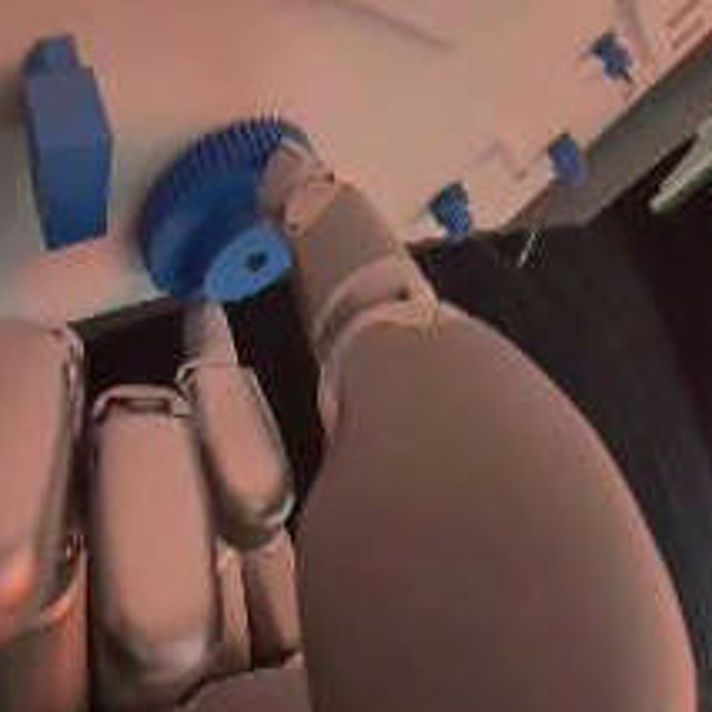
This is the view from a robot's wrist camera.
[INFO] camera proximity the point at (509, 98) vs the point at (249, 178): point at (249, 178)
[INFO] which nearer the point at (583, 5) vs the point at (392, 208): point at (583, 5)
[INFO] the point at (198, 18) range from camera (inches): 3.1
